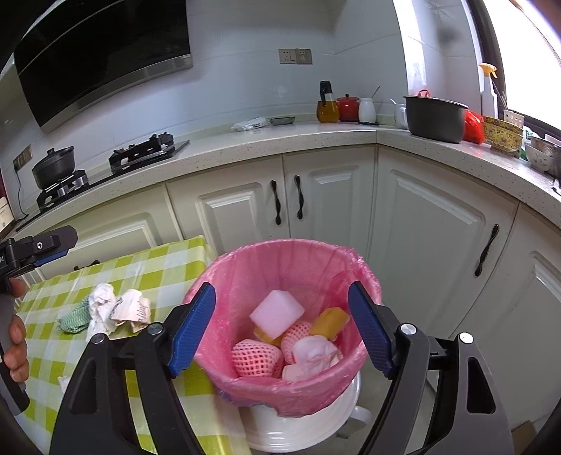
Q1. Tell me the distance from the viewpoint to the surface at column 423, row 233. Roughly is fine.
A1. 483 mm.

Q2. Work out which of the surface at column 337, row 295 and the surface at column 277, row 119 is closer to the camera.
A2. The surface at column 337, row 295.

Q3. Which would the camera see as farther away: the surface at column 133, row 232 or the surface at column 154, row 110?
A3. The surface at column 154, row 110.

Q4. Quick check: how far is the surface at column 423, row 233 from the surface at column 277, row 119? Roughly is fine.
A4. 763 mm.

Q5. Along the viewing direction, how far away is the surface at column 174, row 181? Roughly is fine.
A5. 461 mm.

